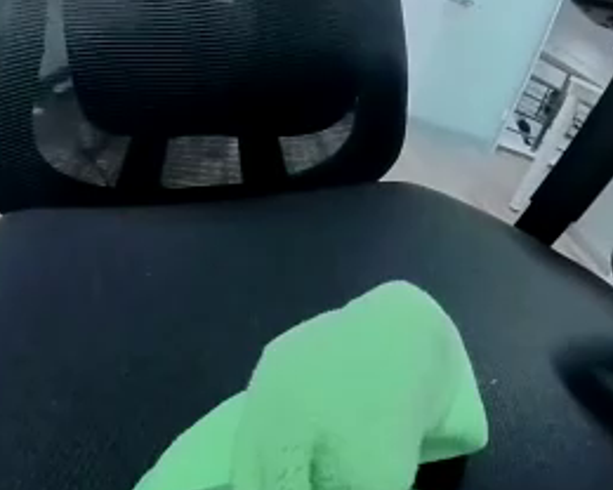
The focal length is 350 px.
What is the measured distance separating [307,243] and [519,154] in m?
3.740

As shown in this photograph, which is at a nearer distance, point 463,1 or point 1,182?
point 1,182

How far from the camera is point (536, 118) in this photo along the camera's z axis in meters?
2.993

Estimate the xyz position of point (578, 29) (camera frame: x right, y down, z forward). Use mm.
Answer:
(2274, -1936, 2465)

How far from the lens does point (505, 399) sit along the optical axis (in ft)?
0.512

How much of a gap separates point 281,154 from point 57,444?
431mm

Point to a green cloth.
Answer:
[338,439]

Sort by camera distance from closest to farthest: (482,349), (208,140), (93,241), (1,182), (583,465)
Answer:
(583,465) < (482,349) < (93,241) < (1,182) < (208,140)

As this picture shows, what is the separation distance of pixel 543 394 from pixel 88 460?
218 millimetres

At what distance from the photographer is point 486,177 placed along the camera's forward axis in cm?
228.9

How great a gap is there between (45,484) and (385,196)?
36.3 cm

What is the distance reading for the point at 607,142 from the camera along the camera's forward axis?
0.286 metres

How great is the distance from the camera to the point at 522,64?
2.537 m

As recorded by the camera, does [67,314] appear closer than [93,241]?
Yes

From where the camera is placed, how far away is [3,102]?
245 mm

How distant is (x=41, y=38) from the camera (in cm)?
24.8

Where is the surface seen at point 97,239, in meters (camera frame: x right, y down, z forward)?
(-0.145, -0.008, 0.230)

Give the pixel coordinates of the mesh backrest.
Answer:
(185, 17)

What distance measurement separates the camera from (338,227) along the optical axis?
0.301 metres
